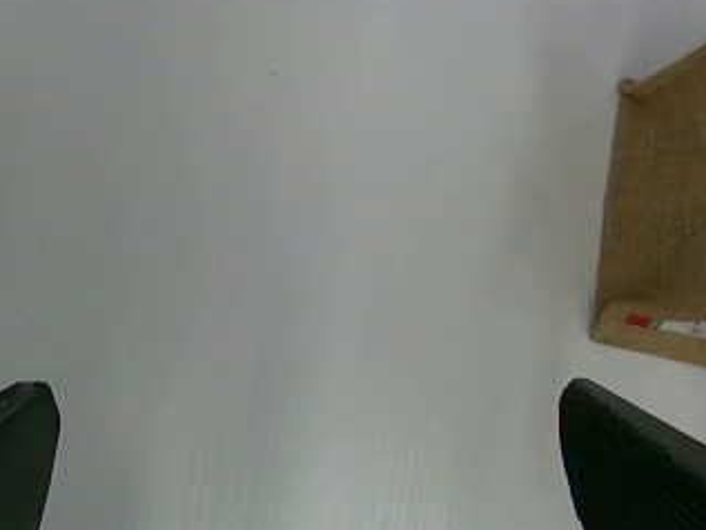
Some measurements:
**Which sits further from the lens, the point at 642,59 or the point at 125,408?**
point at 642,59

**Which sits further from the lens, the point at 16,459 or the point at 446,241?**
point at 446,241

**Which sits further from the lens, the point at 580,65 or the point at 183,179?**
point at 580,65

